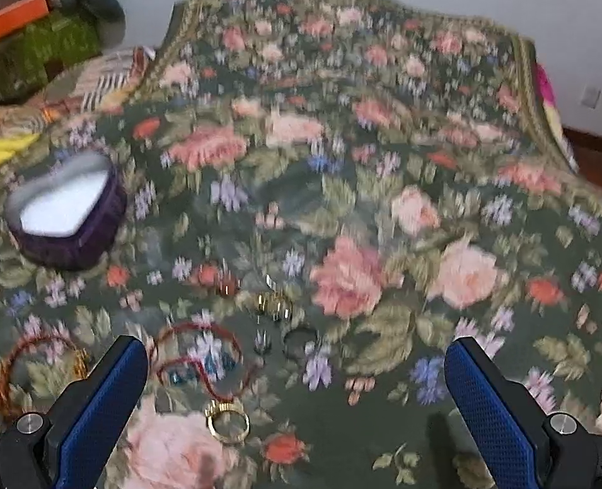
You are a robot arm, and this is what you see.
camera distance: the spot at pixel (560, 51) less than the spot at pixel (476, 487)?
no

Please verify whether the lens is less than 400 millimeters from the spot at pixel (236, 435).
yes

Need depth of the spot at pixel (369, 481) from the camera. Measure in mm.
Roughly 134 millimeters.

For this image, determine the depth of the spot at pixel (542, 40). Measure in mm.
It's about 1172 millimeters away.

